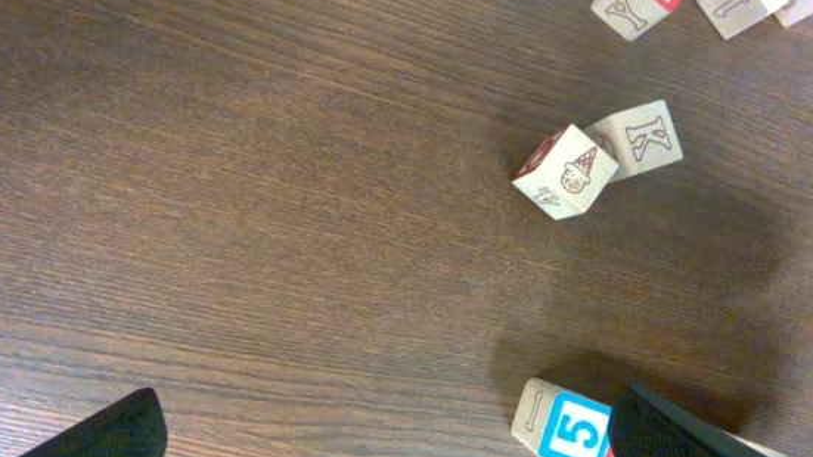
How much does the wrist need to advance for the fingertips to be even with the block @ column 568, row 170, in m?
About 0.138 m.
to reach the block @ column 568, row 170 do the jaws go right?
Yes.
